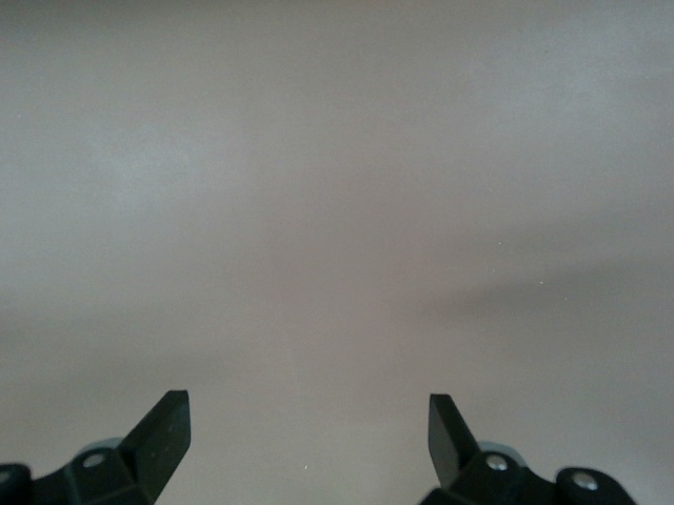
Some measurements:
Give the depth of point column 175, row 405 relative to the camera.
a) 13.6 cm b) 4.6 cm c) 23.6 cm d) 7.9 cm
a
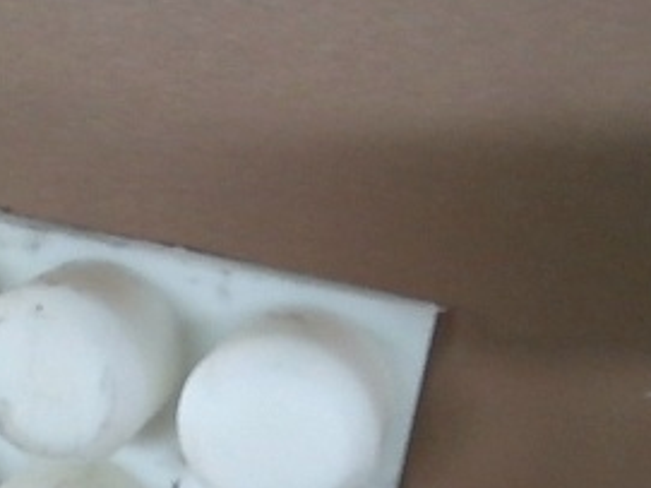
Give the depth of point column 27, row 361 relative to the camera.
a) 12.3 cm b) 17.3 cm c) 34.4 cm d) 24.4 cm
a
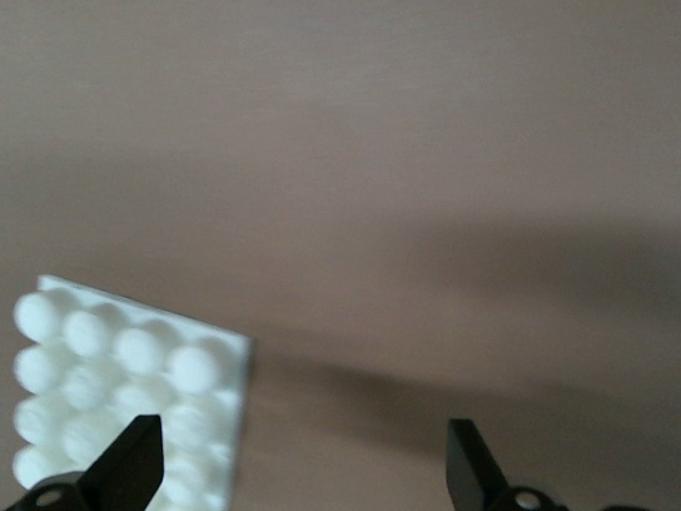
Give the depth of point column 50, row 258 relative to the camera.
a) 27.1 cm b) 15.6 cm c) 5.2 cm d) 9.0 cm
a
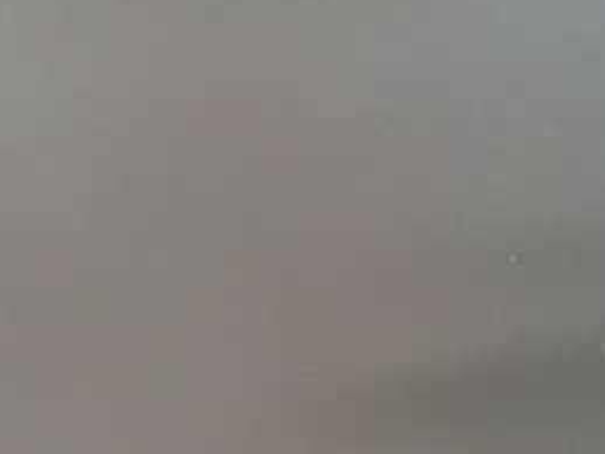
Give the depth of point column 48, row 328 relative to the camera.
a) 52.6 cm b) 84.6 cm
a
